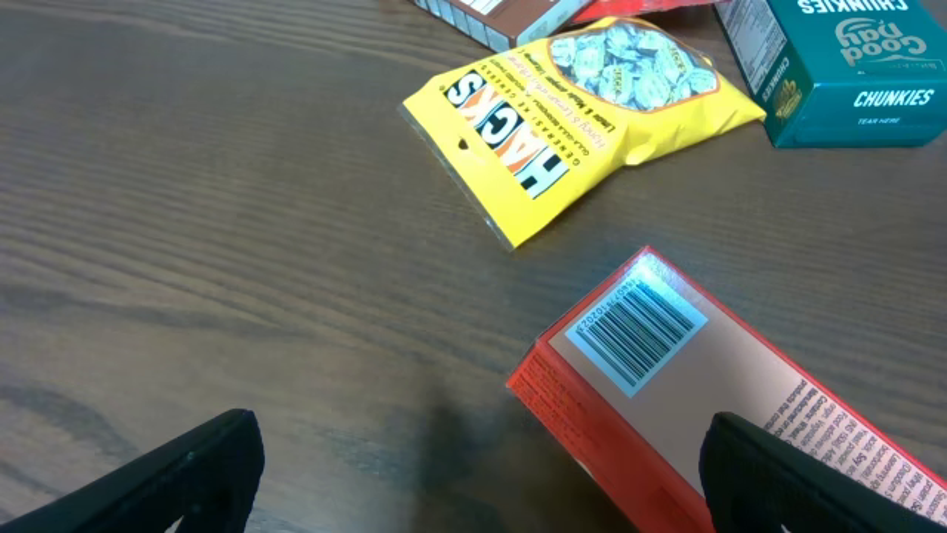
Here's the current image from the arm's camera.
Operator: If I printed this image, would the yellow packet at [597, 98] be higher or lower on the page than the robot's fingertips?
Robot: Higher.
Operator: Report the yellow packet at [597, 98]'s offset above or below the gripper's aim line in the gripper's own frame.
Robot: 42 millimetres up.
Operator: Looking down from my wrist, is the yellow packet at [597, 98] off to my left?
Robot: No.
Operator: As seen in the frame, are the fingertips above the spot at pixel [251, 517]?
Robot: Yes.
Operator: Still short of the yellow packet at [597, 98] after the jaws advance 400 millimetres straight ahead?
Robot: No.
